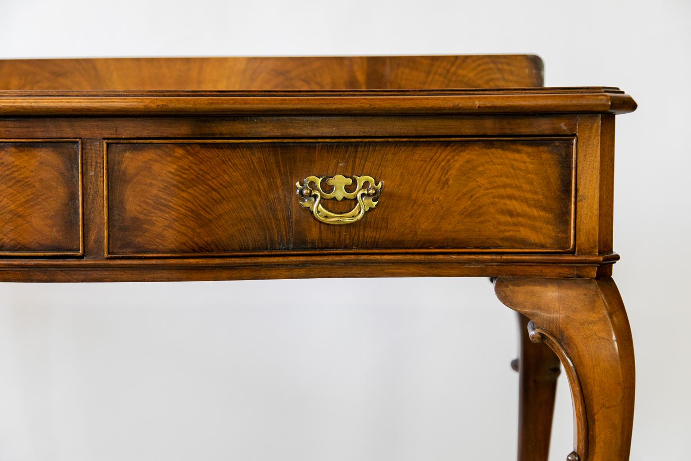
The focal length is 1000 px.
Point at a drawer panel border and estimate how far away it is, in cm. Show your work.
Pixel: (345, 252)
Edge pixels: (103, 183), (573, 204)
Size in the image = sqrt((573 - 103)**2 + (204 - 183)**2) = 470 px
True size ~ 51.8 cm
Depth = focal length * true size / size in the image = 1000 * 51.8 / 470 = 110.2 cm
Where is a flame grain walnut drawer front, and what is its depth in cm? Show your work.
Pixel: (281, 224)
Edge pixels: (108, 196), (572, 196)
Size in the image = 572 - 108 = 464 px
True size ~ 50.9 cm
Depth = focal length * true size / size in the image = 1000 * 50.9 / 464 = 109.7 cm
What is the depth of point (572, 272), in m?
1.11
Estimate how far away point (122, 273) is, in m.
1.11
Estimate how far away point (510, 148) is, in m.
1.09
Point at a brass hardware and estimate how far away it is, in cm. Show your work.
Pixel: (338, 193)
Edge pixels: (300, 196), (381, 193)
Size in the image = sqrt((381 - 300)**2 + (196 - 193)**2) = 81 px
True size ~ 8.9 cm
Depth = focal length * true size / size in the image = 1000 * 8.9 / 81 = 109.9 cm
